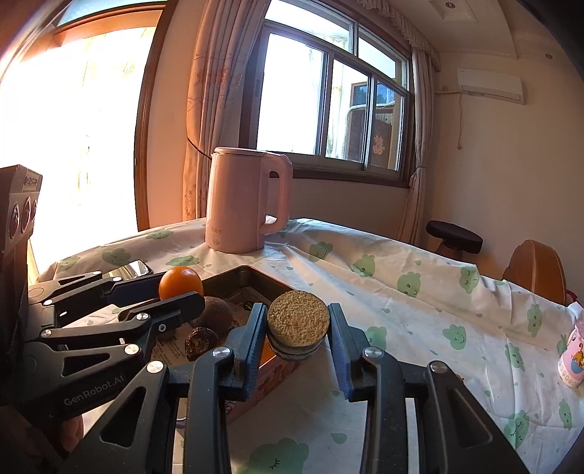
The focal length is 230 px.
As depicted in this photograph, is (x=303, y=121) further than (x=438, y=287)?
Yes

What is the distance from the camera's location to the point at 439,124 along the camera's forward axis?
71.92 inches

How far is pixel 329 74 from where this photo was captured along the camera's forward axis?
1.221 m

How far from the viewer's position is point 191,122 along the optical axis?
2.696 ft

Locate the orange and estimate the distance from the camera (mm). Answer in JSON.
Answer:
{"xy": [181, 282], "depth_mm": 138}

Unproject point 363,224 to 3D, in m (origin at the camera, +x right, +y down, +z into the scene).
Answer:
(0.601, -0.233, 1.873)

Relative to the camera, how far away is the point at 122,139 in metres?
0.740

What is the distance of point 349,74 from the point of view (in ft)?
4.469

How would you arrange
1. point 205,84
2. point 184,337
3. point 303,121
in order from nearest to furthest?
1. point 184,337
2. point 205,84
3. point 303,121

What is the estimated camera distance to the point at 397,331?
261 millimetres

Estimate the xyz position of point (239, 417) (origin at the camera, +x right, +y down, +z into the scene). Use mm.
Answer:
(-47, 143, 150)

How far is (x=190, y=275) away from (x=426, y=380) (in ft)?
0.489

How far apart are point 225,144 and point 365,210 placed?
4.170ft

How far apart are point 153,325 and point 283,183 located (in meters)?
0.372

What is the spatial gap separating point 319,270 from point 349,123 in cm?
162.2

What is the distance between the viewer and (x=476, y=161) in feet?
5.306

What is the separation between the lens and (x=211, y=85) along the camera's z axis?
76.0 cm

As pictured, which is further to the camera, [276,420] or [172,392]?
[276,420]
